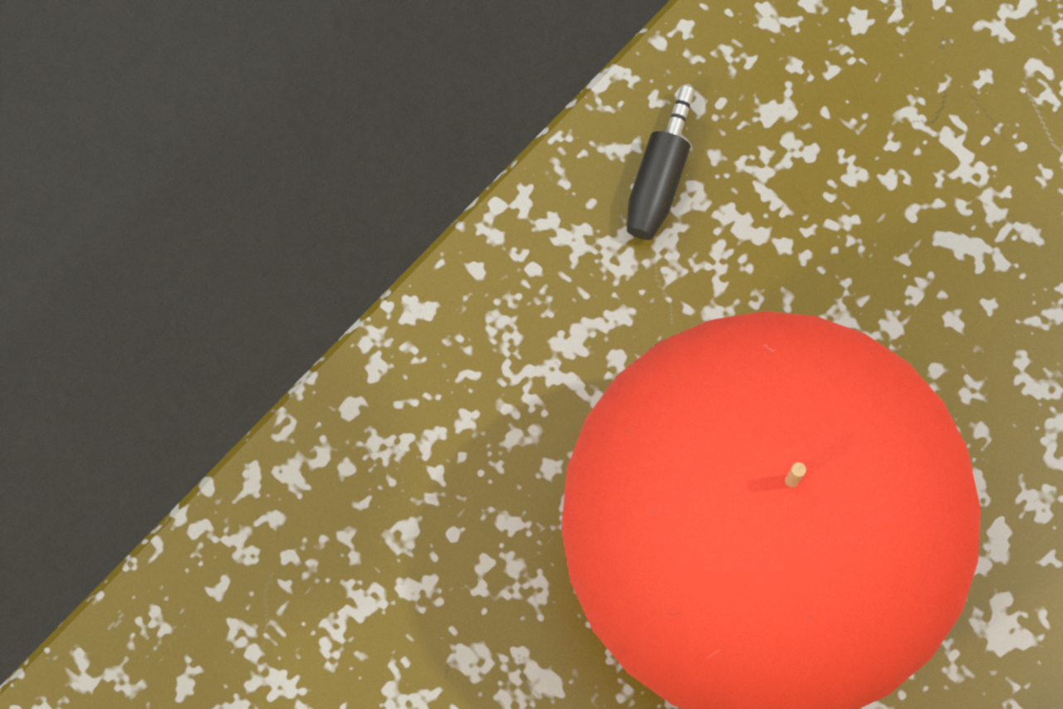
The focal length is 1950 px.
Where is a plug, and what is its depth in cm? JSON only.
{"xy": [659, 173], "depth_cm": 44.3}
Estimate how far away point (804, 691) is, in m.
0.365
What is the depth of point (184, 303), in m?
1.396
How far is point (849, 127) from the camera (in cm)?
45.6
